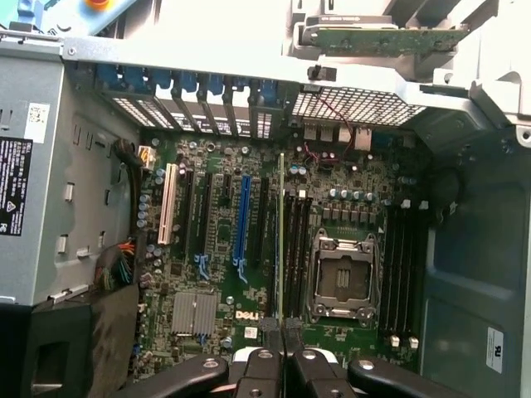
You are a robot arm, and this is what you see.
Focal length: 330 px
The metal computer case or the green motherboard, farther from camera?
The green motherboard.
